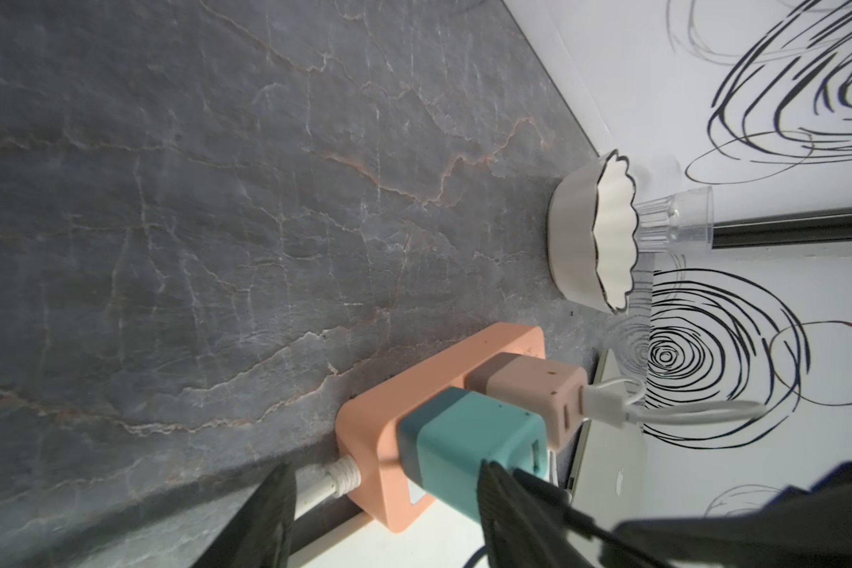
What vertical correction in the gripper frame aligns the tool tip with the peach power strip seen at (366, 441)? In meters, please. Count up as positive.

-0.025

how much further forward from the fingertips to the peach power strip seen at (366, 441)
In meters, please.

0.032

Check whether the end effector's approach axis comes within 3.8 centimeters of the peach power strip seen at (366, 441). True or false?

True

